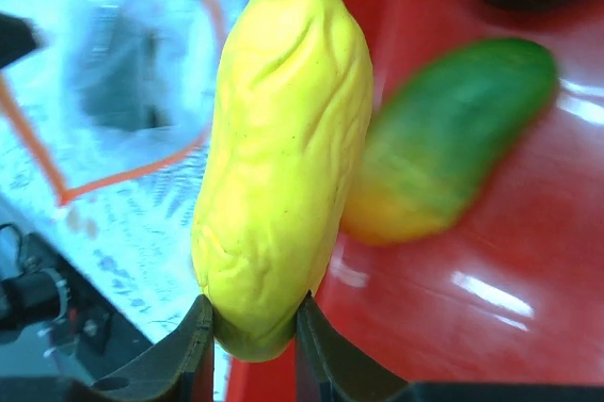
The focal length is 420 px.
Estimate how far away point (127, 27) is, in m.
0.390
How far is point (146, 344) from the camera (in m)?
0.448
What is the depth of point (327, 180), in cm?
11.2
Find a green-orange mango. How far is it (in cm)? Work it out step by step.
Pixel: (444, 139)
Endpoints: (392, 96), (488, 173)
Size in the image = sqrt((488 - 392)^2 + (173 - 96)^2) = 123 px
Physical size: about 5.8 cm
Depth = focal length * physical size / size in the image = 420 * 5.8 / 123 = 19.8 cm
